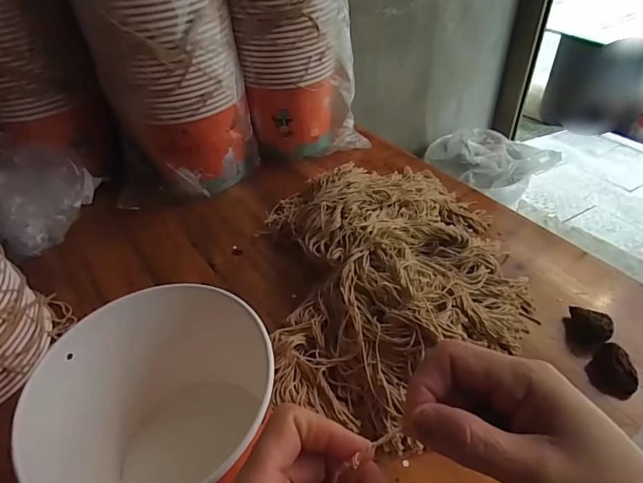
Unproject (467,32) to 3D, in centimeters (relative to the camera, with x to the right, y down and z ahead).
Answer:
(39.9, -56.9, 115.4)

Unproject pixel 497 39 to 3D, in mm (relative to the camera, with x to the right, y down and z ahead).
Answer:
(509, -585, 1223)

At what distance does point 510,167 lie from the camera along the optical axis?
3.710ft

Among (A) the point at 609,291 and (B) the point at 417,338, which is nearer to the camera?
(B) the point at 417,338

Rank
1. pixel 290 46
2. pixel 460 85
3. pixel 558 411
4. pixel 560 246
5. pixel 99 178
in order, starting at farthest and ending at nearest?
pixel 460 85 > pixel 99 178 > pixel 290 46 > pixel 560 246 > pixel 558 411

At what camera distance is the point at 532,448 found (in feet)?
0.585

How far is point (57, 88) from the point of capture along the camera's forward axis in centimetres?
57.4

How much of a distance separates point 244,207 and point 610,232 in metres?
1.560

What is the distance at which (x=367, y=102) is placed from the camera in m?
1.071

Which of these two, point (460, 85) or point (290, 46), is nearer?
point (290, 46)

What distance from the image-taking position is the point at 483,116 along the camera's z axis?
141.8cm

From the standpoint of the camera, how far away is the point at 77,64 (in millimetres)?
574

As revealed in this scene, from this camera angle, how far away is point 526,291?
18.44 inches

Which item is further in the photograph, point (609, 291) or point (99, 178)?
point (99, 178)

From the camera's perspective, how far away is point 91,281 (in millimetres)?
521

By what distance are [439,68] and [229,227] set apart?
882mm

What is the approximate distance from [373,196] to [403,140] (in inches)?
31.39

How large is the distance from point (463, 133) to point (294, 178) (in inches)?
28.56

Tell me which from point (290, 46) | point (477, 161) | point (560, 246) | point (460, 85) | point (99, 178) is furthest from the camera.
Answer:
point (460, 85)

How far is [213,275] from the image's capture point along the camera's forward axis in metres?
0.526

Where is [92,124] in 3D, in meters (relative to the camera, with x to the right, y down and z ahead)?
(-0.335, -0.171, 0.618)

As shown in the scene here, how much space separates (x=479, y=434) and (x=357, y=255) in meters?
0.280

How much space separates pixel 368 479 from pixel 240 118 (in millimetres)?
509
